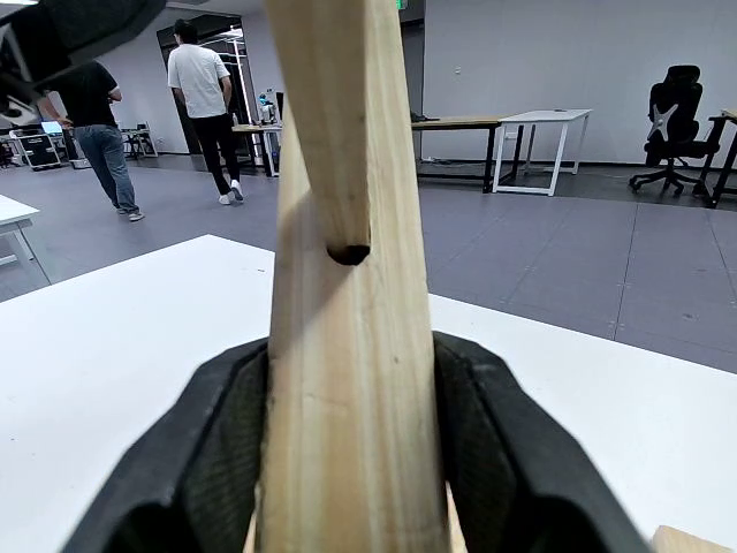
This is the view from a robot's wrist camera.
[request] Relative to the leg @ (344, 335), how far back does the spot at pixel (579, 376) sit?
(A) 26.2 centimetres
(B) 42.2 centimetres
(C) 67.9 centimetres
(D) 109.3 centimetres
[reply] A
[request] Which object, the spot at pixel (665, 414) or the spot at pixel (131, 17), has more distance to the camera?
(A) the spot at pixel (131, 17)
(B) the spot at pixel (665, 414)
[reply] B
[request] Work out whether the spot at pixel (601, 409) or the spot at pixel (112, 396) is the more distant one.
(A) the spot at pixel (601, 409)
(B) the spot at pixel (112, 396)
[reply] B
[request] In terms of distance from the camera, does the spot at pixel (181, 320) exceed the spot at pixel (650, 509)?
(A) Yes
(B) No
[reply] A
